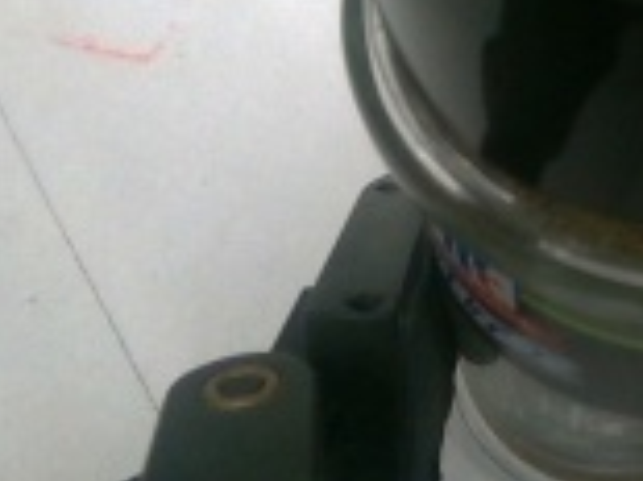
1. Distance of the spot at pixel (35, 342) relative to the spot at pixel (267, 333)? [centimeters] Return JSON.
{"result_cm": 3.3}
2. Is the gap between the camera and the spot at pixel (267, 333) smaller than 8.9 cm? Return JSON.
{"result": false}
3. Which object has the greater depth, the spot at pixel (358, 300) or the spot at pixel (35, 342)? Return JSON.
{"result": "spot at pixel (35, 342)"}
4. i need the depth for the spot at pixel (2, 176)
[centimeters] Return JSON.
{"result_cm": 15.5}
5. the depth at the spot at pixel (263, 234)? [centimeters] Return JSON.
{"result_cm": 14.1}
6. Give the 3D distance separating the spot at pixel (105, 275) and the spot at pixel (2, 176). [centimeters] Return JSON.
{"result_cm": 2.6}
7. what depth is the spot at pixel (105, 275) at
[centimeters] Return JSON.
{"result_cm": 14.4}
